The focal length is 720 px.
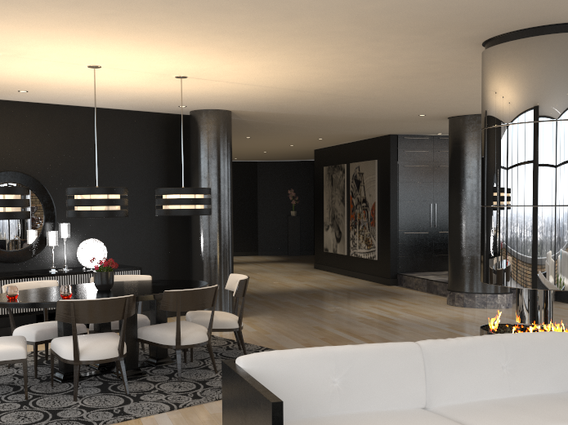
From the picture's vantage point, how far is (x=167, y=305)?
5999 millimetres

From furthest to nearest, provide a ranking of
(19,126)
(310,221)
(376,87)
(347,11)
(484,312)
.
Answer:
(310,221) → (484,312) → (19,126) → (376,87) → (347,11)

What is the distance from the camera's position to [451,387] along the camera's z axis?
3.70 metres

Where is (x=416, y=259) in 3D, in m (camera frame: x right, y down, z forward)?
(2.41, 0.87, 13.25)

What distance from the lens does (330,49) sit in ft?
19.0

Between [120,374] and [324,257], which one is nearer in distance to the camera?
[120,374]

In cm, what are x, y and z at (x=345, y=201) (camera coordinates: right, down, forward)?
(125, -23, 1490)

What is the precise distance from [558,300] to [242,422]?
29.0 feet

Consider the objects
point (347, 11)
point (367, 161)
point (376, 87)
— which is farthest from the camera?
point (367, 161)

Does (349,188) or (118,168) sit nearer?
(118,168)

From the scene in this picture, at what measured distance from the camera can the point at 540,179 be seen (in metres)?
5.15

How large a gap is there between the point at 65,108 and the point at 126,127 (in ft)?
2.74

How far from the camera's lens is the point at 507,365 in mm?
3857

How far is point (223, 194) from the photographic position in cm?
934

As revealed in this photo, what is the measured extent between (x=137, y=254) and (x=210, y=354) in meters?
3.30

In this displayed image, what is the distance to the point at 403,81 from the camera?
7414 millimetres

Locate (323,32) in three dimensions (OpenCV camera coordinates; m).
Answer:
(0.28, -1.28, 5.20)

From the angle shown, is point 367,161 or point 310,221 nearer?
point 367,161

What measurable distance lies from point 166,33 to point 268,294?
24.0 ft

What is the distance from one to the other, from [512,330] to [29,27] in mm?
4105

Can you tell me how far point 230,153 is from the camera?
947 centimetres

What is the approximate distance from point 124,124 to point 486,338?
252 inches

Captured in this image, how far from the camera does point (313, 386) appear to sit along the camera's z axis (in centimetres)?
347
